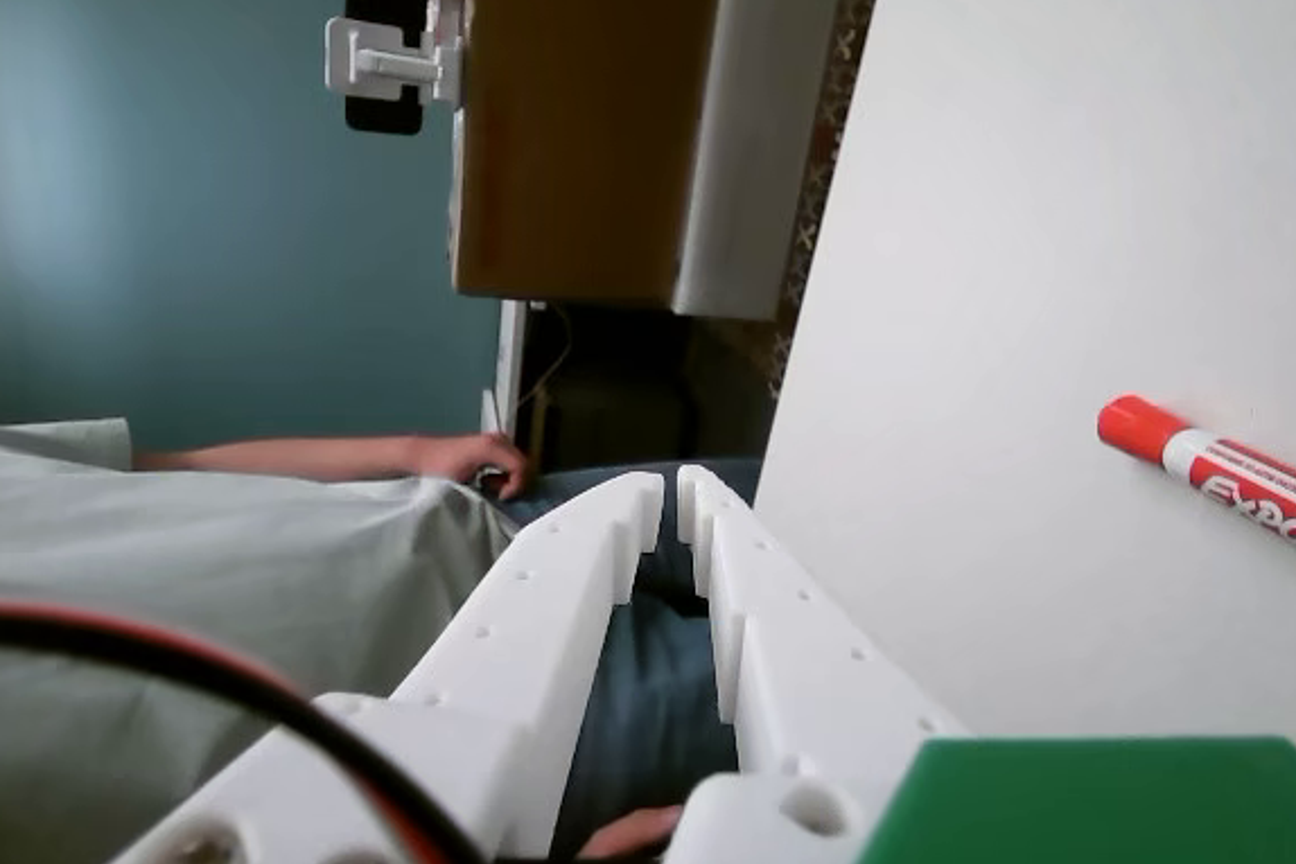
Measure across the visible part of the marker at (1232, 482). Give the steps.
Physical size ~ 1.7 cm
Edges: (1223, 502), (1250, 448)
Size in pixels = sqrt((1250 - 1223)**2 + (502 - 448)**2) = 60 px
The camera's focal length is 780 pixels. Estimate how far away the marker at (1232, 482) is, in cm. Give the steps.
Distance = focal length * physical size / size in pixels = 780 * 1.7 / 60 = 22.1 cm
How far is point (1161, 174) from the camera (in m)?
0.253
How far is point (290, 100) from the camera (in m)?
3.260
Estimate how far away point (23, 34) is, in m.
2.910
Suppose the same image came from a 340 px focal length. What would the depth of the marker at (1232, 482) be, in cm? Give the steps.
Distance = focal length * physical size / size in pixels = 340 * 1.7 / 60 = 9.6 cm
